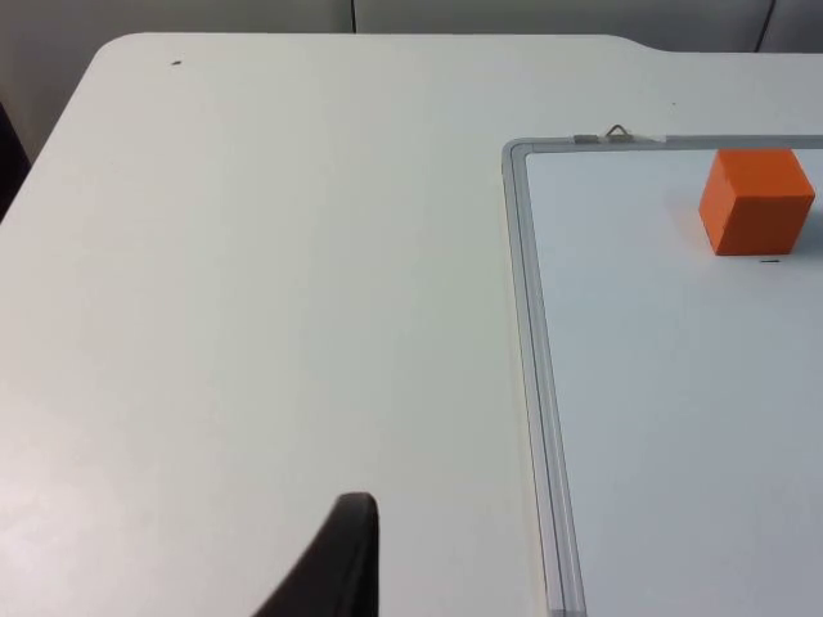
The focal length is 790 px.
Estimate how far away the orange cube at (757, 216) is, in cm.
51.7
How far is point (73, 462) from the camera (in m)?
0.44
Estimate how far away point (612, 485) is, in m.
0.42
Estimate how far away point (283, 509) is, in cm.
42.0
